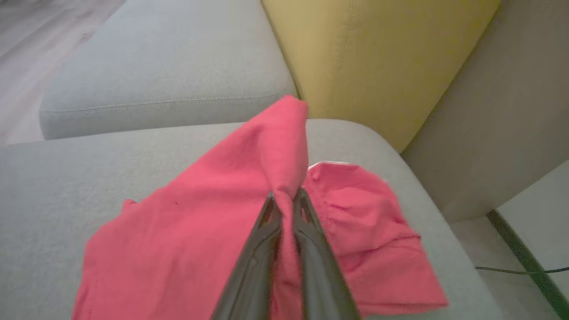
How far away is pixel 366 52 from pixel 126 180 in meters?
0.415

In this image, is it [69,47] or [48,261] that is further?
[69,47]

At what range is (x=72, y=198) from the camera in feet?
0.760

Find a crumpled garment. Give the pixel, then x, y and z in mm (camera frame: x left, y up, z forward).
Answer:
(369,231), at (-68, -44, 175)

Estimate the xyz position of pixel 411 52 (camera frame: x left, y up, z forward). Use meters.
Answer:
(-0.225, 0.224, 0.382)

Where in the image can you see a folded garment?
(178,239)

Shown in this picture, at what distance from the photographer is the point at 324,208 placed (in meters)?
0.176

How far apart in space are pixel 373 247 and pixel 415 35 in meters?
0.377

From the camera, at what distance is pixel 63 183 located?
24.4 centimetres

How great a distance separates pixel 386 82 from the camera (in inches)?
16.71

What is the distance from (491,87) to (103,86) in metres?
0.762

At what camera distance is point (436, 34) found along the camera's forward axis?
361mm

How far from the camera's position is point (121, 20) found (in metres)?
0.610

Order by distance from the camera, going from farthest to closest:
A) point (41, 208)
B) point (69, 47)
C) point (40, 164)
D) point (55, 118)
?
1. point (69, 47)
2. point (55, 118)
3. point (40, 164)
4. point (41, 208)

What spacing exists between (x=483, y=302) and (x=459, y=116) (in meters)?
0.438

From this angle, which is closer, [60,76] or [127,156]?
[127,156]

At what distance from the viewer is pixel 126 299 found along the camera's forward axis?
15.0 centimetres

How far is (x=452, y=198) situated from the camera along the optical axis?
58.1 centimetres

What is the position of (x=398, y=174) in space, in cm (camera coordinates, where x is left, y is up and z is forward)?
(-16.0, 0.4, 30.7)
